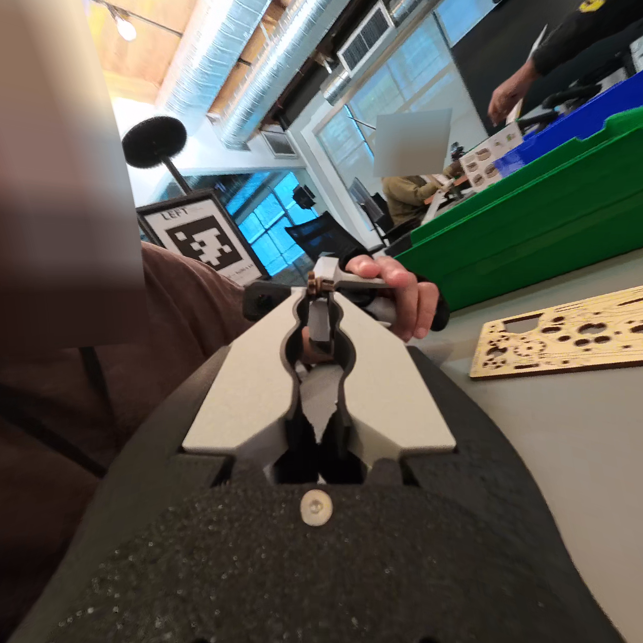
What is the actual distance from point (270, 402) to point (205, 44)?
11.228 ft

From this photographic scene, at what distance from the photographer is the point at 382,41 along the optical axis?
338.7 cm

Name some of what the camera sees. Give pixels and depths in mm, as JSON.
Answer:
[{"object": "grey table", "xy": [556, 452], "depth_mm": 142}, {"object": "green bin", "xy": [521, 236], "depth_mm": 280}, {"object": "laser-cut wooden sheet", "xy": [556, 334], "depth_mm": 211}]

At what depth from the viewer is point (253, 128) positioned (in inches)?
139.59

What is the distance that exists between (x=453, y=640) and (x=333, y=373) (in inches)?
14.51

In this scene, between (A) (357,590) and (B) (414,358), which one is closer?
(A) (357,590)

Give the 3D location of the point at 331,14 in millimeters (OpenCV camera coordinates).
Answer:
(96, -2997, 2631)

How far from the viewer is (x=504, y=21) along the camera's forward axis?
251.9cm

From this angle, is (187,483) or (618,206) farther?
(618,206)

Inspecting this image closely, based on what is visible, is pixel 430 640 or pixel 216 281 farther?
pixel 216 281

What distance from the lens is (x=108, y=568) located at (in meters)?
0.04

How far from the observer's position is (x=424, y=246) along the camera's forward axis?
0.32m

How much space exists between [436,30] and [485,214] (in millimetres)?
5498

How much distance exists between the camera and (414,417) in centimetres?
7.0

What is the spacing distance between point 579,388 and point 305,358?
35.5 cm

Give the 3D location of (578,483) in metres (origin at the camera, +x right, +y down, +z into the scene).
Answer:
(0.119, 0.075, 0.125)

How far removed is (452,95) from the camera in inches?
158.28

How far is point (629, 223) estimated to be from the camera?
242mm
